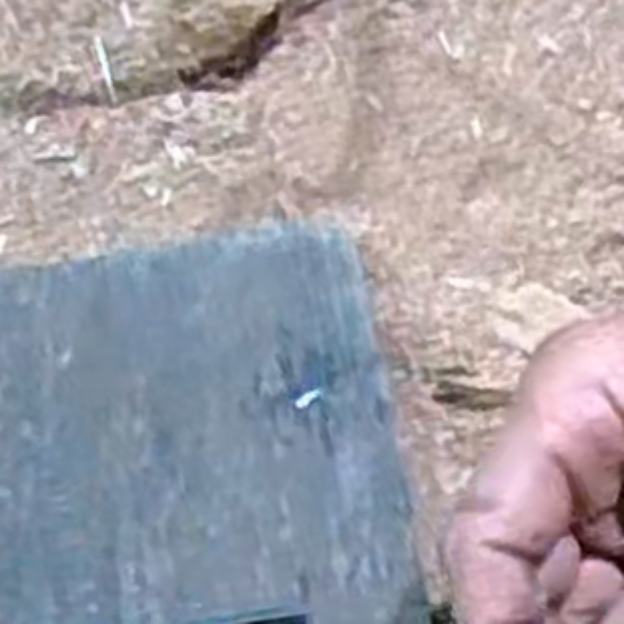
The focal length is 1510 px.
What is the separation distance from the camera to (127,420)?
439mm

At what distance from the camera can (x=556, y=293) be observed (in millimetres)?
509

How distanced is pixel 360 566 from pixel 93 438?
85 millimetres

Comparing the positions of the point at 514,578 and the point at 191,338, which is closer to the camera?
the point at 514,578

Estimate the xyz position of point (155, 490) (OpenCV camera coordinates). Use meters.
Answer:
(-0.045, 0.051, 0.432)

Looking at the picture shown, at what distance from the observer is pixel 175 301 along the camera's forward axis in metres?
0.452

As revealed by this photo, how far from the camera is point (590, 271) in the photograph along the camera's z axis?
0.513 m

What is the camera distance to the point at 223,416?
0.441m

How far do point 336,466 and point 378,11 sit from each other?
0.186 meters

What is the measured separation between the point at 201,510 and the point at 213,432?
23 millimetres

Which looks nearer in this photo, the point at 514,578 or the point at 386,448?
the point at 514,578

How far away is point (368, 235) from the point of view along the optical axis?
512mm

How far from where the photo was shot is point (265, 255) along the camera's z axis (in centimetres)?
45.9

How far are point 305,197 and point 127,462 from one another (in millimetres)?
129

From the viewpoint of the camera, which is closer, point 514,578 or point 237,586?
point 514,578

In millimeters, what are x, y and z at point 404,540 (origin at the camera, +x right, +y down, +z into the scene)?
(26, 65, 433)

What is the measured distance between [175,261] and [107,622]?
10.9 centimetres

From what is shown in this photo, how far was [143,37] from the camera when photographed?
0.526 metres

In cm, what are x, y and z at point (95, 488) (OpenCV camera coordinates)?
(-6.2, 5.0, 43.2)

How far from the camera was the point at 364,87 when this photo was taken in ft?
1.767

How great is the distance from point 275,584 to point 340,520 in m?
0.026
